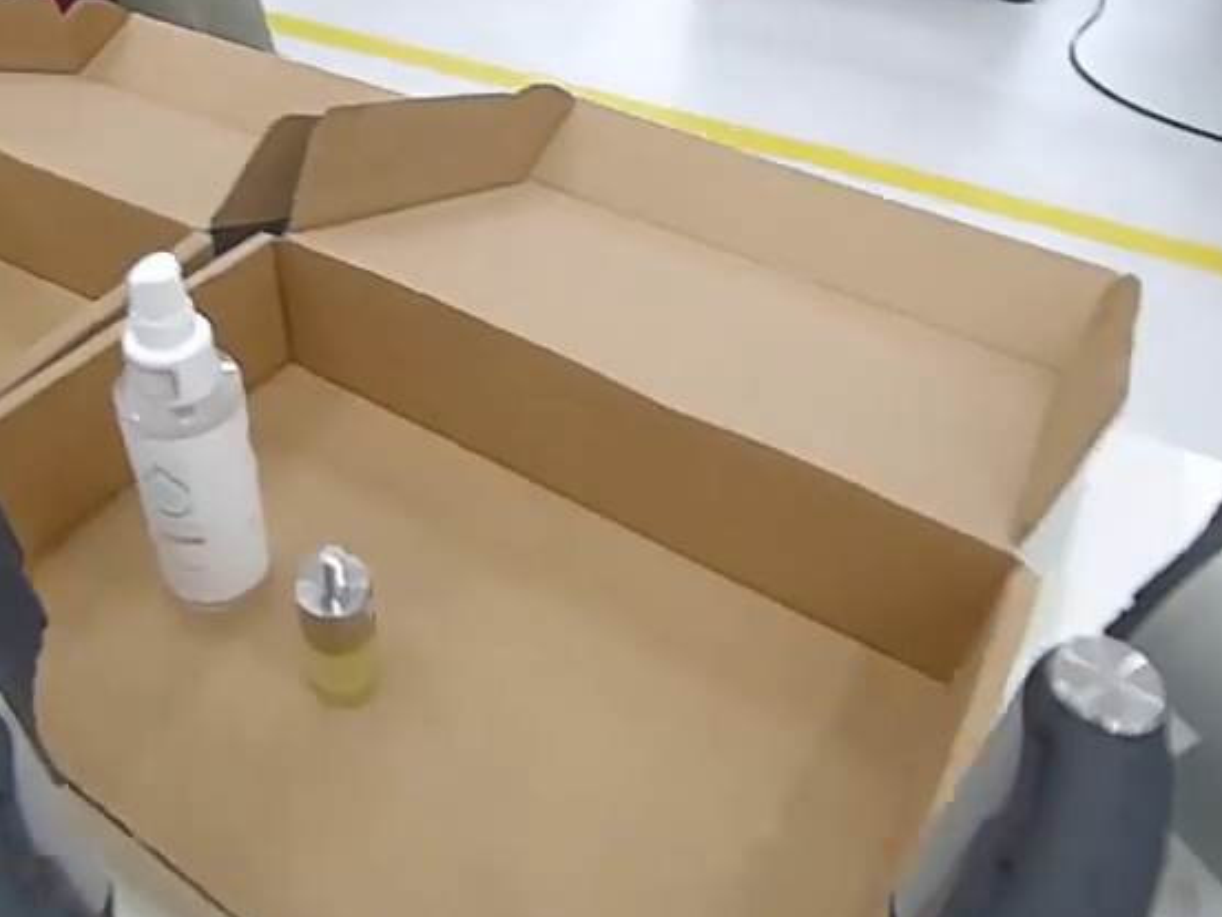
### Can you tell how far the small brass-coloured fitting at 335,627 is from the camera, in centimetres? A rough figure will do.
34 centimetres.

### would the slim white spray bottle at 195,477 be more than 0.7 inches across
Yes.

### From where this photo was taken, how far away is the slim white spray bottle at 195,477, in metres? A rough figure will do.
0.34 metres.

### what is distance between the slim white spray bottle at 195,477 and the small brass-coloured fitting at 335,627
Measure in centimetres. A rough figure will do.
7 centimetres.

